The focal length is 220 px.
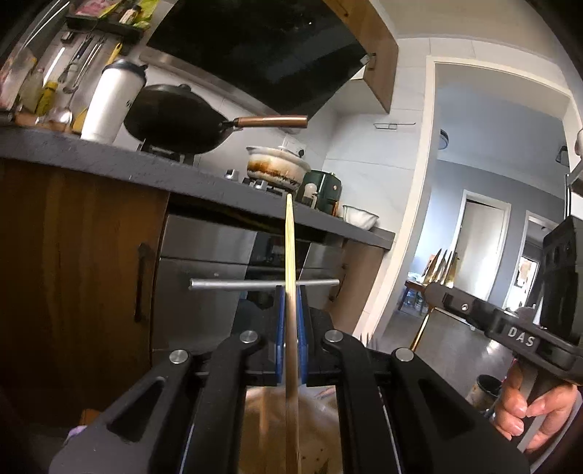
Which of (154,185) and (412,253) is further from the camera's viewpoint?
(412,253)

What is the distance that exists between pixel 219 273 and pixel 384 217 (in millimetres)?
945

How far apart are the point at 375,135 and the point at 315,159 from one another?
0.412 m

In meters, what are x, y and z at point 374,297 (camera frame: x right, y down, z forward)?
(0.446, 0.303, 1.086)

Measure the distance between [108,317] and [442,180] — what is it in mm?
4085

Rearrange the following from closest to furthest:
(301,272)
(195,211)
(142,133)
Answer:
(195,211) < (142,133) < (301,272)

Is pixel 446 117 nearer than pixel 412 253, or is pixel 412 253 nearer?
pixel 412 253

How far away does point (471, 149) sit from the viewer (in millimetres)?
2362

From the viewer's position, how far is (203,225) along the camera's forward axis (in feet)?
1.274

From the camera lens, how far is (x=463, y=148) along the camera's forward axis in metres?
2.500

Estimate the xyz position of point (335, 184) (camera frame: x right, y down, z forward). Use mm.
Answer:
(261, -304, 1206)

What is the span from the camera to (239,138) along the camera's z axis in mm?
970

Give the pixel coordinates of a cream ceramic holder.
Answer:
(320, 430)

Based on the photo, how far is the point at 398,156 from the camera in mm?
1072

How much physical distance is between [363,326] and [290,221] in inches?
44.30

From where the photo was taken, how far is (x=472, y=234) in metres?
2.757

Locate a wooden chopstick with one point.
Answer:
(289,248)

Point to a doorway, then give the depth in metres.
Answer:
(480, 256), 2.625 metres

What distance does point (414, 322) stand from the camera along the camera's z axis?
2.326 metres

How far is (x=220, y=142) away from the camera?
0.573 meters
